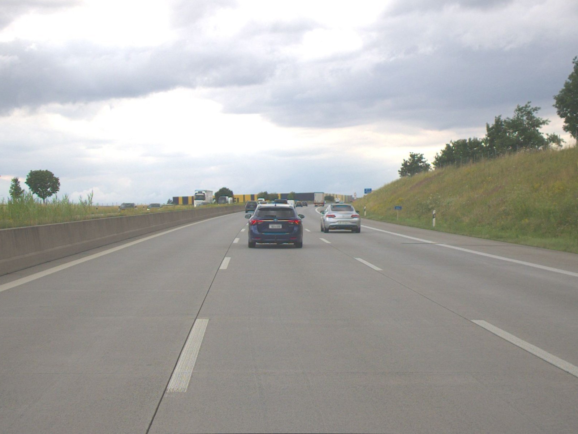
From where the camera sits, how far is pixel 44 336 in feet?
45.1

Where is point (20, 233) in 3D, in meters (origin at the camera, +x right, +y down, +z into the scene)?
(-5.76, 0.35, 26.52)

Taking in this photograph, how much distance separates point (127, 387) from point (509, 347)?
4.54 meters

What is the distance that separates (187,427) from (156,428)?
0.21 m

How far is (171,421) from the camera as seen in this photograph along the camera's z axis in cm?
854

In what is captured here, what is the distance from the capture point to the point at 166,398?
373 inches

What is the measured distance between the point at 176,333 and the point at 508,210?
57.6m

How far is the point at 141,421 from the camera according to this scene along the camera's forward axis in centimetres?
854

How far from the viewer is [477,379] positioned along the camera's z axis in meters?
10.6

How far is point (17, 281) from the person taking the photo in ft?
74.8

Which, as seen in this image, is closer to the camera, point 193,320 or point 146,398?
point 146,398

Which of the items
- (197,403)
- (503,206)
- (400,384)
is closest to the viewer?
(197,403)

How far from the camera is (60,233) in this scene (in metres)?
31.6

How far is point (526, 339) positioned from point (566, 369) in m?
2.53

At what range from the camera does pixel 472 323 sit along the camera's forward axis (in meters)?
15.4

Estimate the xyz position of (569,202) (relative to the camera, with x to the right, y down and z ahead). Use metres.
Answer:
(13.77, -0.70, 60.97)

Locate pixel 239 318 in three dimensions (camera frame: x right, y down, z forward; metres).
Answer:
(-0.63, 1.29, 15.82)

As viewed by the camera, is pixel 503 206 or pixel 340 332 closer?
pixel 340 332

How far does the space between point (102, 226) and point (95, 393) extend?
99.9 feet

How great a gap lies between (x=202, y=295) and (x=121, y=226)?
26123 millimetres

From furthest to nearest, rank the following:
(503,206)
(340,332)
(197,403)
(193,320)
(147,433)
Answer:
(503,206), (193,320), (340,332), (197,403), (147,433)

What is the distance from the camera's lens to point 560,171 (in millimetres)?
78418
